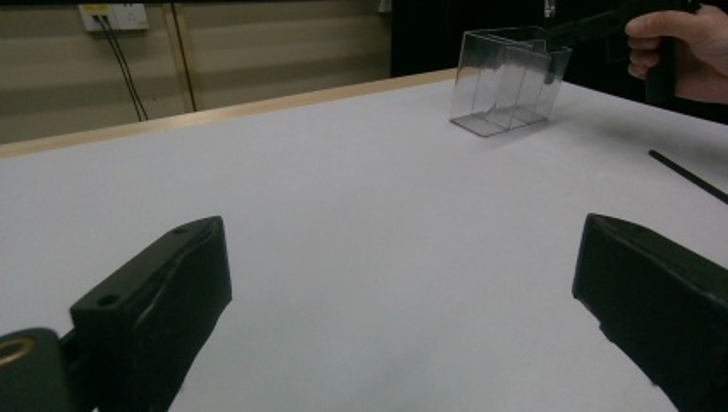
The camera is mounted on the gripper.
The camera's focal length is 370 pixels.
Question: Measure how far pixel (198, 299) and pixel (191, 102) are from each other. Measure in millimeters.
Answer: The distance is about 1533 millimeters.

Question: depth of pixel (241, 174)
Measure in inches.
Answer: About 12.7 inches.

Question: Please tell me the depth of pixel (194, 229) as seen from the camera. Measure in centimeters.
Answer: The camera is 7.8 centimeters from pixel (194, 229).

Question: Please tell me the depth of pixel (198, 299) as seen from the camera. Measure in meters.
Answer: 0.074 meters, roughly.

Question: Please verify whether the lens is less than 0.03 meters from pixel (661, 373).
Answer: Nope.

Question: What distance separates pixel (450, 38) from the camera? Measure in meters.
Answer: Somewhere near 1.195 meters.

